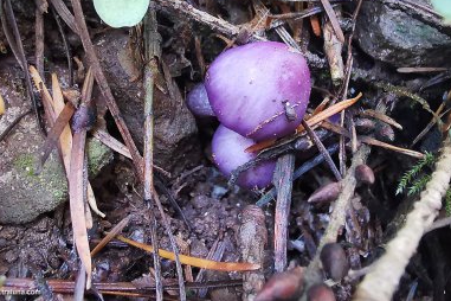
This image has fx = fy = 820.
Work out how far the small purple mushroom near column 259, row 89 is from the camera's viewpoint. (in mm) No need to be exact. Say it as you would aloud. Answer: one hundred ninety-five millimetres
How far back from the dry twig near column 408, row 234 is the small stone near column 404, row 30 along the optical axis? (in mm) No need to be exact. Say it as you would aloud. Answer: sixty millimetres
Check whether the distance from the camera to the small green plant near column 421, row 180 is below 100 millimetres. Yes or no? Answer: no
What is the depth value of the gray rock near column 163, row 107? (in mm) No need to be exact. Say it as you would aloud. Answer: two hundred eight millimetres
What distance is there between the gray rock near column 163, row 107 and the small stone near column 404, row 30? (in mm) No need to be exact. Say it as you would aloud. Answer: sixty-six millimetres
What's the z-distance of the surface at column 109, row 187 from the camera? (in mm) No need to be exact. Say it as you would aloud. Answer: two hundred eight millimetres
